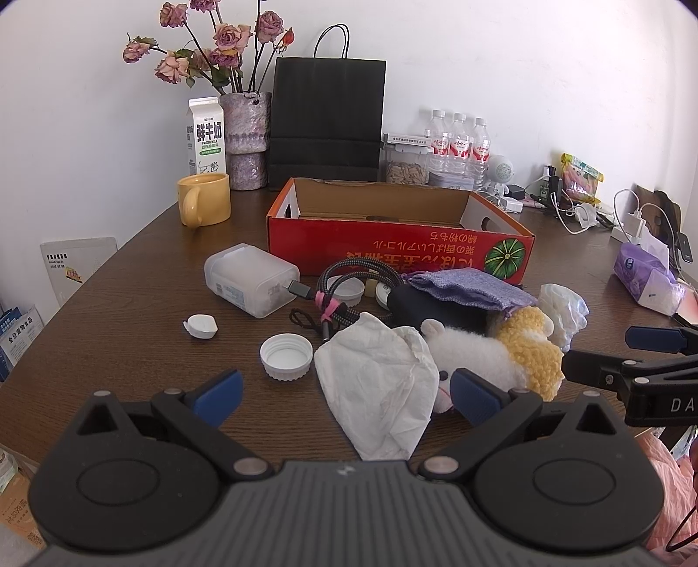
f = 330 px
<question>Which is at less depth: the table at (x=131, y=314) or the spot at pixel (x=502, y=502)?</question>
<answer>The spot at pixel (x=502, y=502)</answer>
<question>camera to the spot at pixel (x=336, y=115) distance pls</question>
<answer>About 65.7 centimetres</answer>
<question>Looking from the camera, how much further away is the spot at pixel (x=176, y=125) than the spot at pixel (x=539, y=231)?</question>
<answer>About 9.4 centimetres</answer>
<question>Which one is deeper in the image, the spot at pixel (x=305, y=83) or the spot at pixel (x=500, y=170)?</question>
<answer>The spot at pixel (x=500, y=170)</answer>
<question>Is it more than 10 centimetres from the camera to the spot at pixel (x=259, y=322)?</question>
<answer>Yep</answer>
<question>How far is the spot at pixel (x=500, y=170) located from the table at (x=131, y=314)?</question>
<answer>About 88.8 centimetres</answer>
